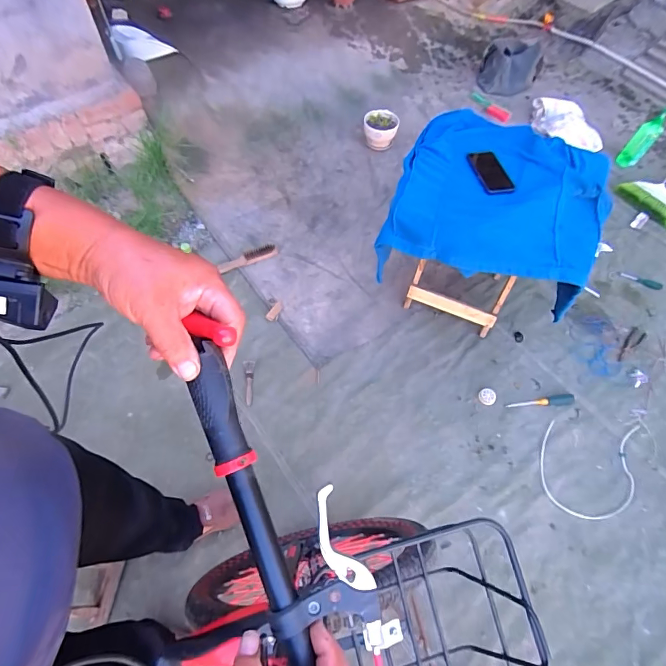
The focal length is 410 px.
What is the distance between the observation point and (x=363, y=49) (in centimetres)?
211.1

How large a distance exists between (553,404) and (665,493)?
1.148ft

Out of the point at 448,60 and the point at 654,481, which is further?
the point at 448,60

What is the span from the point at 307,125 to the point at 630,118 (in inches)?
56.91

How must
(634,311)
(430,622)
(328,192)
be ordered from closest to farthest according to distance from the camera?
(430,622)
(634,311)
(328,192)

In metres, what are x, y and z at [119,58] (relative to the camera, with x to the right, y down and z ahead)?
(-1.079, -1.388, 2.081)

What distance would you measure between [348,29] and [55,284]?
6.178ft

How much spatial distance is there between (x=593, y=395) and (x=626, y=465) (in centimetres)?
21.7

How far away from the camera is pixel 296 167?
190.0 cm

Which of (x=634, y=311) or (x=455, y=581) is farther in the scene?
(x=634, y=311)

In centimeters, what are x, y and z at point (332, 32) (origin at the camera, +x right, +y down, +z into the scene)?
(-0.4, -153.3, 210.2)

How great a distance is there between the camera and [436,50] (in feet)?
6.931

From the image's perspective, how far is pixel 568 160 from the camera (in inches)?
41.86

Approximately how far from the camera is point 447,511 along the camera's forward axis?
3.760ft

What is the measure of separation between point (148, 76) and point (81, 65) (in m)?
0.534

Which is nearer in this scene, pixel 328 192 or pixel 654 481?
pixel 654 481

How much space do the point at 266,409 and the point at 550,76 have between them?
1.988 m

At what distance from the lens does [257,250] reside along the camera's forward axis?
1.603 m

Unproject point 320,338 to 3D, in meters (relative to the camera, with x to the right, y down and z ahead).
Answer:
(-0.044, 0.021, 1.414)

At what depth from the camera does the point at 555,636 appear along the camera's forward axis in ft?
3.223

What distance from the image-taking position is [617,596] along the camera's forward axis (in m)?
1.009

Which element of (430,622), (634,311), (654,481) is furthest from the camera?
(634,311)

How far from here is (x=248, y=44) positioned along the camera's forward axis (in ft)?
7.149
